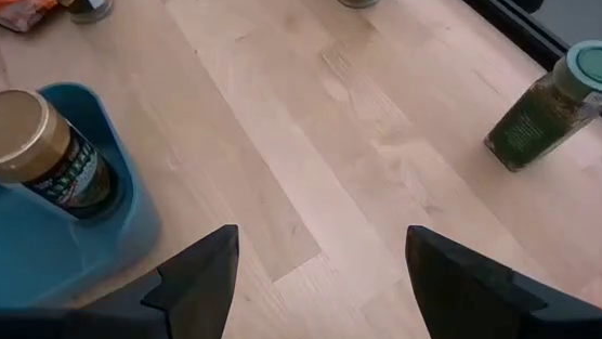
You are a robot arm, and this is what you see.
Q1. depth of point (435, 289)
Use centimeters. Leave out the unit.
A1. 8.7

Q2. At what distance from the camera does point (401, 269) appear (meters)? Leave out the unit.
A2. 0.281

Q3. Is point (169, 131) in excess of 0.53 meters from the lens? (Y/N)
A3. N

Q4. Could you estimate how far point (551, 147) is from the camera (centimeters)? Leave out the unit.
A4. 28.6

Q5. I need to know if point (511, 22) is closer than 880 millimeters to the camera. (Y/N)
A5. Y

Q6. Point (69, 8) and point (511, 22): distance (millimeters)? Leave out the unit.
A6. 484

